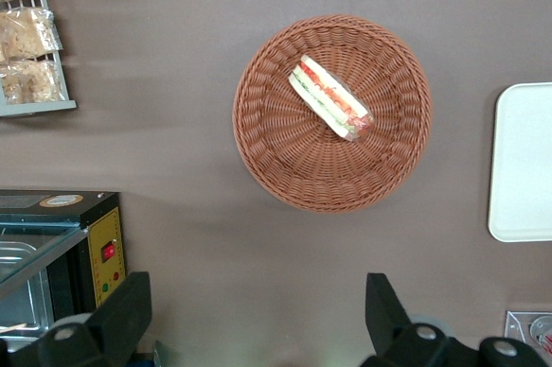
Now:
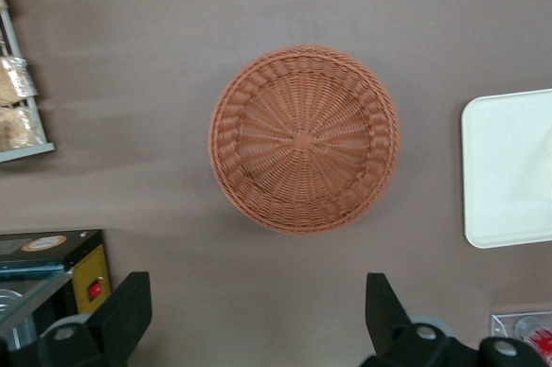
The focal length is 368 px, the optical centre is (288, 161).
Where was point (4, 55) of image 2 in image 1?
[32, 6]
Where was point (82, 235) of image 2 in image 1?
[99, 196]
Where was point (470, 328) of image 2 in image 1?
[483, 324]
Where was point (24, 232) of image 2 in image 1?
[42, 189]
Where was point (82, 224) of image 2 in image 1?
[100, 185]
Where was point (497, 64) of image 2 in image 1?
[540, 50]
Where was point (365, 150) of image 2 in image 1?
[392, 131]
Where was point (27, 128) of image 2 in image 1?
[51, 82]
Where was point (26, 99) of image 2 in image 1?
[51, 53]
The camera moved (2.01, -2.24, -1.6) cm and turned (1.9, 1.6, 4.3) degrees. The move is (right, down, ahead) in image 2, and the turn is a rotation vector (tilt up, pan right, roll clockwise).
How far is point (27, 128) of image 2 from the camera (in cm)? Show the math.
Match in image 1: (51, 82)
Lens distortion: small
With the camera's turn undone = (51, 82) rotated by (-1.9, -1.6, -4.3) degrees = (33, 112)
Shift in y = 112 - 128 = -16 px
Pixels from centre = 112 - 161 = -49 px
Depth = (focal length · move down - pixels from centre · move ahead) / shift = (368 · (-2.24) - (-49) · (-1.6)) / (-16) = (-824.32 - 78.4) / (-16) = -902.72 / (-16) = 56.4 cm
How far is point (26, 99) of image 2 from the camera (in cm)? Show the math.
Match in image 1: (51, 53)
Lens distortion: small
With the camera's turn undone = (51, 53) rotated by (-1.9, -1.6, -4.3) degrees = (31, 83)
Shift in y = 83 - 99 = -16 px
Pixels from centre = 83 - 161 = -78 px
Depth = (focal length · move down - pixels from centre · move ahead) / shift = (368 · (-2.24) - (-78) · (-1.6)) / (-16) = (-824.32 - 124.8) / (-16) = -949.12 / (-16) = 59.3 cm
